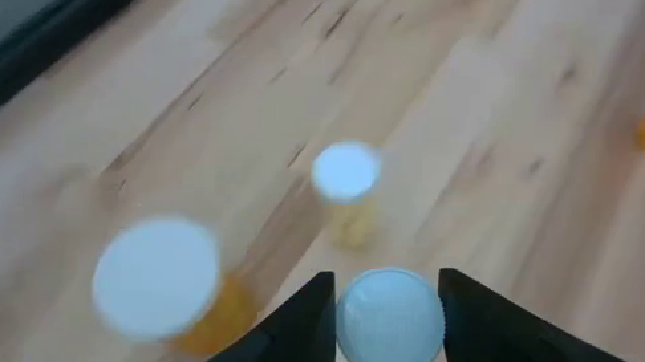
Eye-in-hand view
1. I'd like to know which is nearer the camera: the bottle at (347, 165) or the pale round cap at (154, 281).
the pale round cap
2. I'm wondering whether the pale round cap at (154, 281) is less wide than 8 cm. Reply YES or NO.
YES
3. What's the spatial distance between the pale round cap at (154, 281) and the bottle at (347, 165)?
8.4 cm
